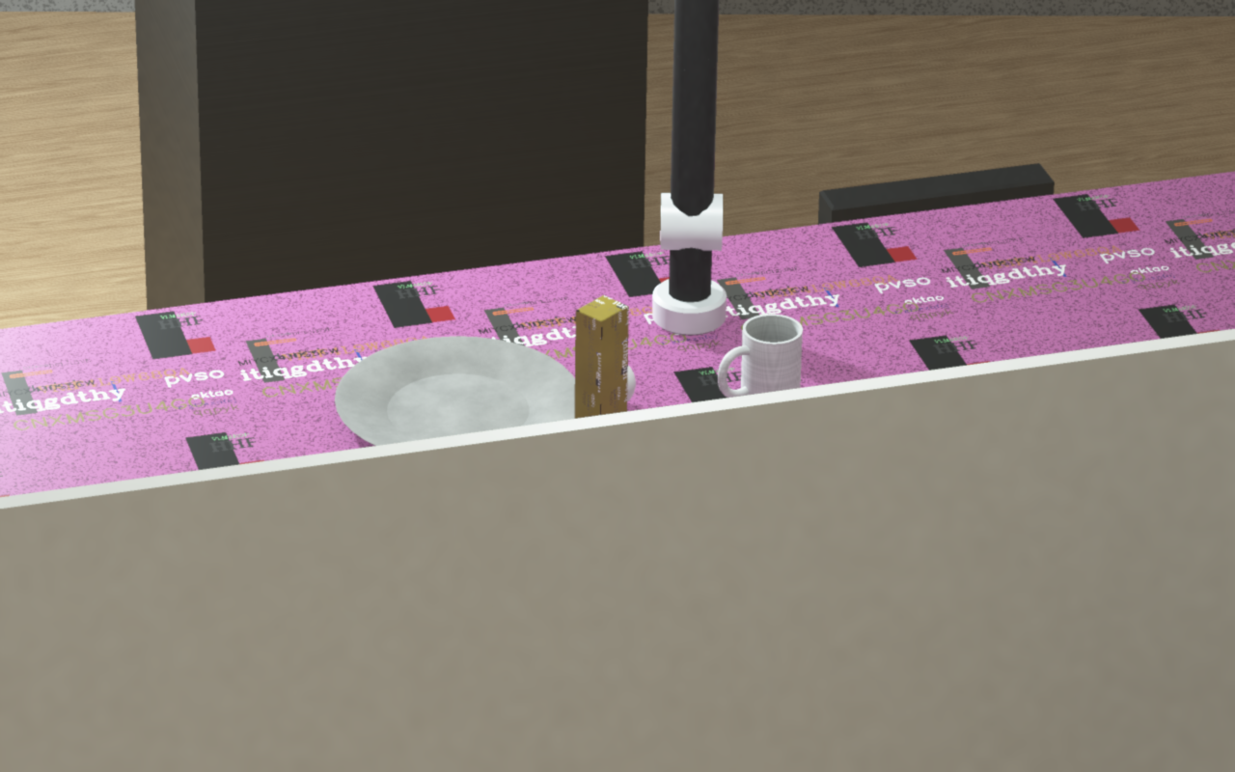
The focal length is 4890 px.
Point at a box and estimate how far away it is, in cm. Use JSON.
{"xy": [601, 358], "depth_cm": 516.0}
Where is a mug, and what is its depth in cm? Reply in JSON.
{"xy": [766, 356], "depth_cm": 529.4}
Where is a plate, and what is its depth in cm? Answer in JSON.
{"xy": [452, 390], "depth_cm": 536.1}
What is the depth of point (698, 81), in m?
5.338
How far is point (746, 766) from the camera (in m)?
4.943
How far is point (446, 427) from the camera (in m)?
5.292
